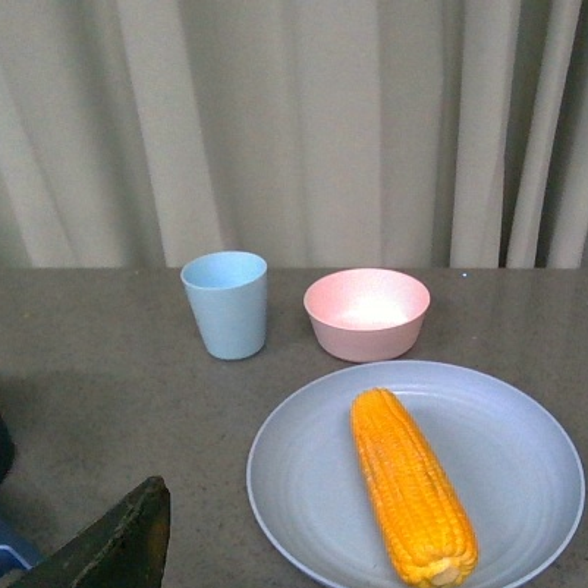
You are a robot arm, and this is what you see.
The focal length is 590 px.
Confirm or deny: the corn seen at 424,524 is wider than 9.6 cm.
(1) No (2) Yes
1

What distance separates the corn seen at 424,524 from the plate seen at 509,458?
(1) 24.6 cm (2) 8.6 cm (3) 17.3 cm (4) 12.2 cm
4

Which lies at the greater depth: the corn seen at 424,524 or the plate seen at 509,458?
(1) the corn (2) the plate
2

